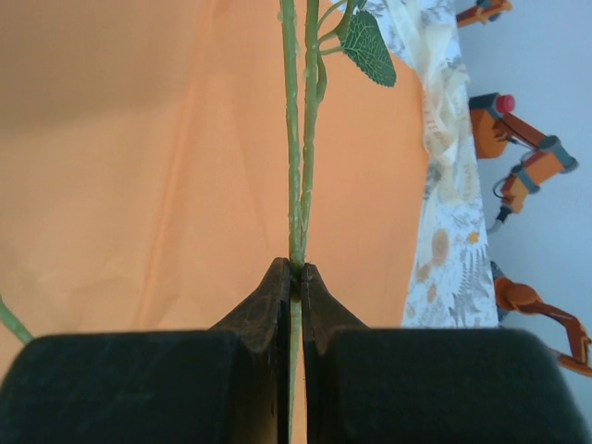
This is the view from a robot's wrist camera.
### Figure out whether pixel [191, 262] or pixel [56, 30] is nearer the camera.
pixel [56, 30]

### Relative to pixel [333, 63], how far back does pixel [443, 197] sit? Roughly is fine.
about 13 cm

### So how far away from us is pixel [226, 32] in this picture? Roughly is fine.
about 24 cm

